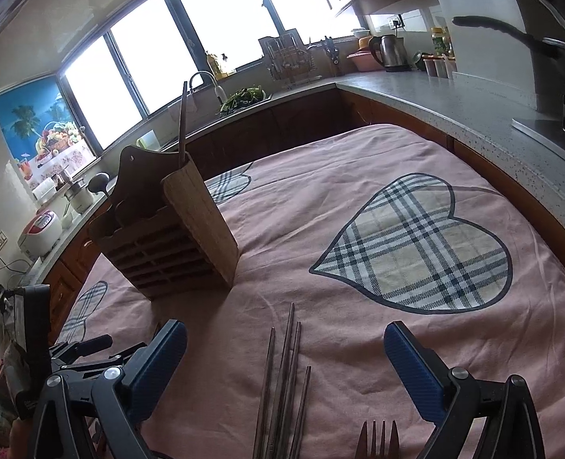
- d(pixel <414, 207>, pixel <130, 110>) (cm): 237.7
- d(pixel <246, 96>, pixel <162, 61>) (cm): 102.3
- foreground pick, pixel <130, 110> vs pixel <414, 207>: pixel <414, 207>
- depth to pixel <246, 96> (cm): 130.4
- greater camera distance (pixel <162, 61>, pixel <128, 251>): pixel <162, 61>
- pixel <172, 308> observed depth (cm): 26.6
